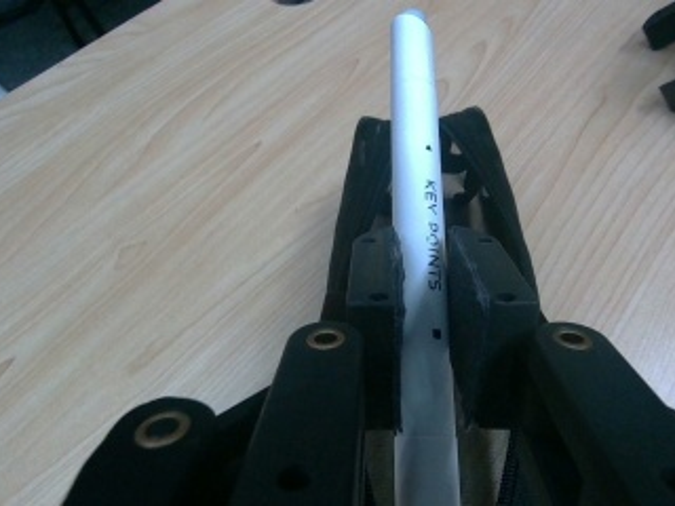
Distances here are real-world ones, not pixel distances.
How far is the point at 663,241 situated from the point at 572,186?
0.180ft

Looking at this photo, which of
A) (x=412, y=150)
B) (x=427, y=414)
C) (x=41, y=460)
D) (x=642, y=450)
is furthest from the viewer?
(x=41, y=460)

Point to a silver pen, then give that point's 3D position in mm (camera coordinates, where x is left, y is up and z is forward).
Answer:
(418, 199), at (-21, 13, 114)

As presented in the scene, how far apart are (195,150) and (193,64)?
0.09 meters

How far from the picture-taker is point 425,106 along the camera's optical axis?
0.425 feet

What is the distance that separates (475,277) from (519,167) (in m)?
0.20

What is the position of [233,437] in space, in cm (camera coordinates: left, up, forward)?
(1.5, -2.7, 6.8)

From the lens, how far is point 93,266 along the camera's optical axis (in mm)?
267

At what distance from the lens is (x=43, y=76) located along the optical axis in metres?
0.36

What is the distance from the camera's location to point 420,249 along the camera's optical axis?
0.11 m

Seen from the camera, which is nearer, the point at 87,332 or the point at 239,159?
the point at 87,332

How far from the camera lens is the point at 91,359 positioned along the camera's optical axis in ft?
0.78

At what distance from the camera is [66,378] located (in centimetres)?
23.5

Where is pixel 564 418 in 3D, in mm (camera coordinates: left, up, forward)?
(-31, -23, 59)

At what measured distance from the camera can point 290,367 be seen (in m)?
0.07

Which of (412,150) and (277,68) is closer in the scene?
(412,150)

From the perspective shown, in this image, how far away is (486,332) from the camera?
76mm

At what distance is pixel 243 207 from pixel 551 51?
23.7 cm
